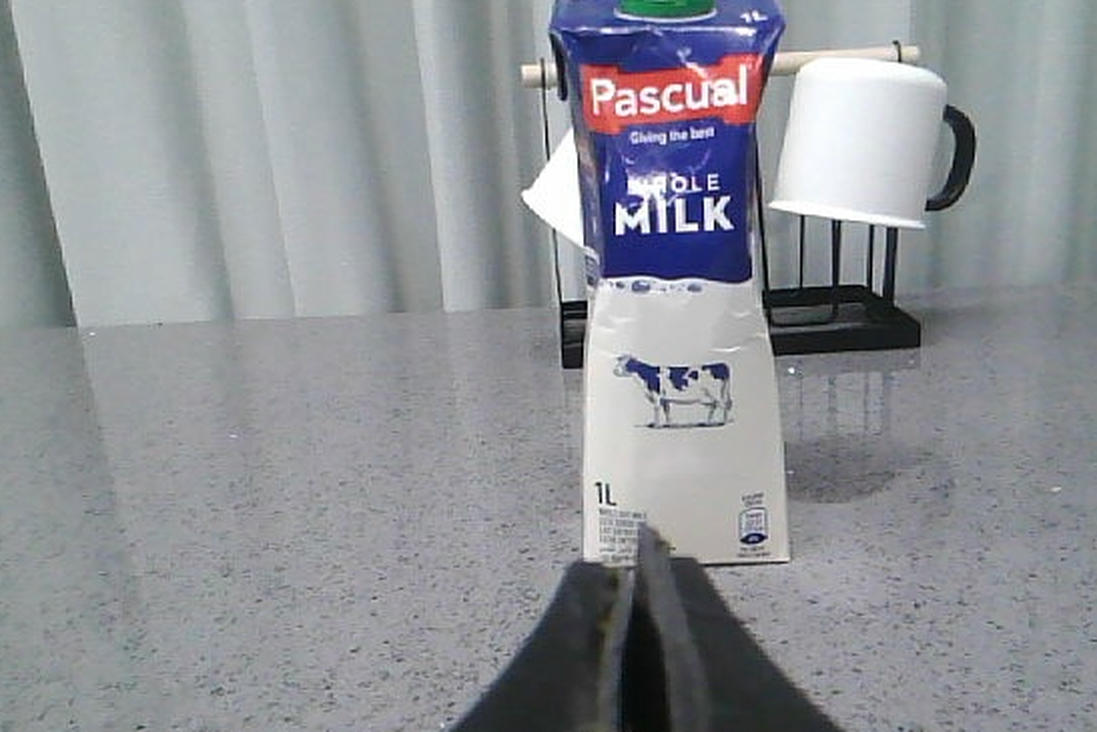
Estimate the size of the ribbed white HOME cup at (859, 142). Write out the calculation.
Actual size ≈ 8.6 cm
Edge pixels: (846, 218), (875, 60)
Size in the image = √((875 - 846)² + (218 - 60)²) = 161 px
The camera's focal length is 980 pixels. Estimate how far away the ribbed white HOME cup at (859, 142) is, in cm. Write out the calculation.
Depth = focal length × actual size / size in the image = 980 × 8.6 / 161 = 52.3 cm
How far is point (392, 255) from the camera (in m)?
0.792
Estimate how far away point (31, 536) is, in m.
0.413
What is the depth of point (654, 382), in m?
0.322
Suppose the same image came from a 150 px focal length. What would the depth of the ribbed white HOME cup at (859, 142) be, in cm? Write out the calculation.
Depth = focal length × actual size / size in the image = 150 × 8.6 / 161 = 8.0 cm
